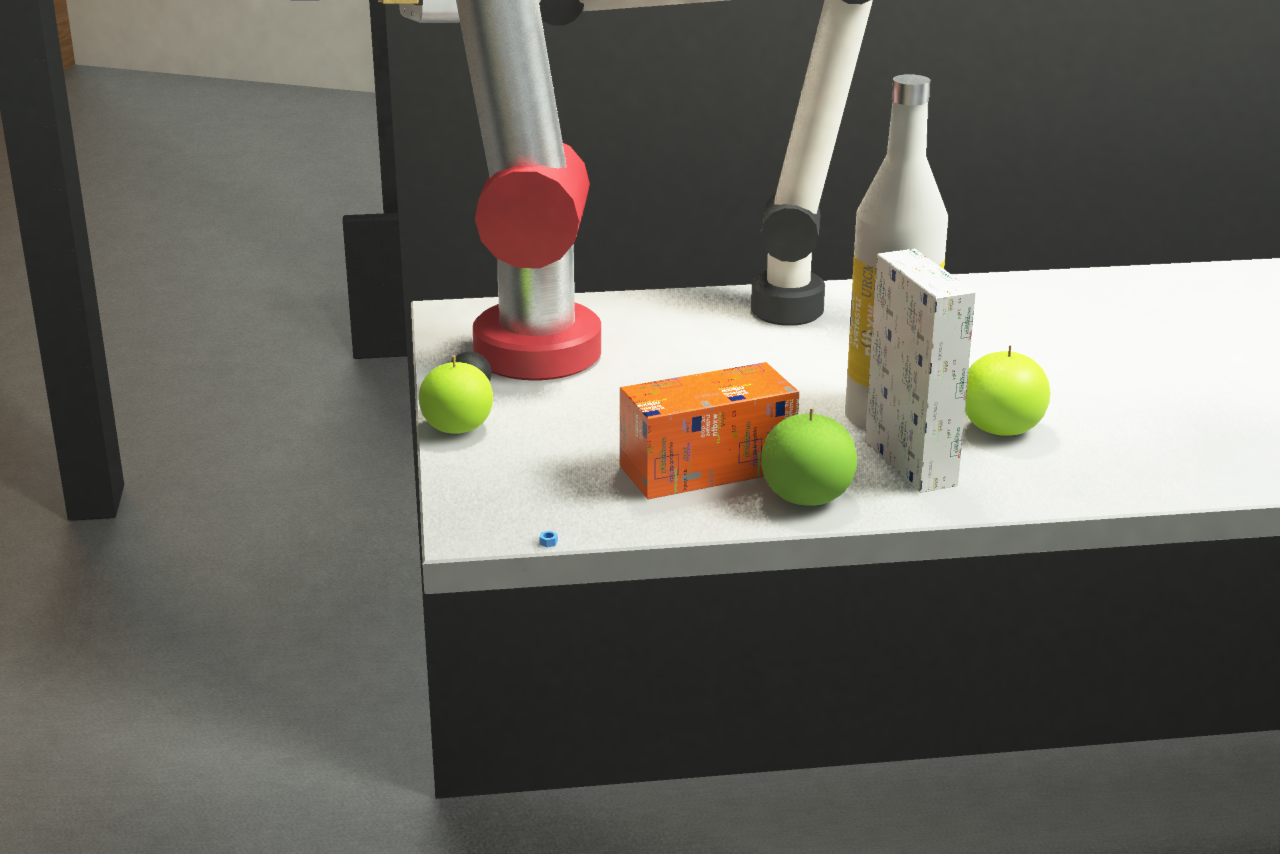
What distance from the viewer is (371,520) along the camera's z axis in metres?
3.104

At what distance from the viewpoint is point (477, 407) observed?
1.519 metres

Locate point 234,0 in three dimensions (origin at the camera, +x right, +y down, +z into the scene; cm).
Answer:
(-123.0, -129.4, 543.6)

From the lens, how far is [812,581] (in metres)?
2.350

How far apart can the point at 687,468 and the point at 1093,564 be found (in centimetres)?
111.9

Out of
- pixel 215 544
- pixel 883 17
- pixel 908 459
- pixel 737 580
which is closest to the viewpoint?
pixel 908 459

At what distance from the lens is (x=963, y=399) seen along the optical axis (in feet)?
4.679

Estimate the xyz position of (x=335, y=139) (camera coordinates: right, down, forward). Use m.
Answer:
(-0.853, -0.805, 5.016)

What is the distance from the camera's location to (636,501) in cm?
144.0

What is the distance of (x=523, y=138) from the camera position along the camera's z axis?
1.562m

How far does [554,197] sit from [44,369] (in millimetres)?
1674

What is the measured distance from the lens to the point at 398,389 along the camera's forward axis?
3.572m

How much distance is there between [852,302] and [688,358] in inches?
8.32

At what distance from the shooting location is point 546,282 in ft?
5.329

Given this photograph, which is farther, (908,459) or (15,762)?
(15,762)

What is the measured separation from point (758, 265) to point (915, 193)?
2.230ft

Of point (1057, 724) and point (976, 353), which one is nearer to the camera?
point (976, 353)

